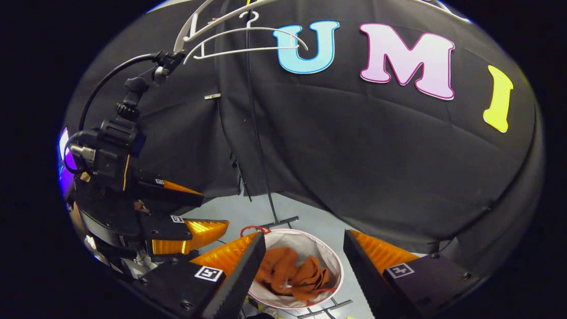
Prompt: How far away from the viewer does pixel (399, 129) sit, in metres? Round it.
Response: About 0.46m.

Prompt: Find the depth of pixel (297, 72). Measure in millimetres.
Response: Around 598mm.

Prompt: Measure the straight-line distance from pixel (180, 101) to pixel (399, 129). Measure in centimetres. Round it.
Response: About 113cm.

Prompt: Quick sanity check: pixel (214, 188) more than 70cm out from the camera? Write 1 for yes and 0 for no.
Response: 1

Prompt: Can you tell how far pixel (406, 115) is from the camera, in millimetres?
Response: 411mm from the camera.

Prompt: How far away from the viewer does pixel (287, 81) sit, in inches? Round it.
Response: Roughly 26in from the viewpoint.

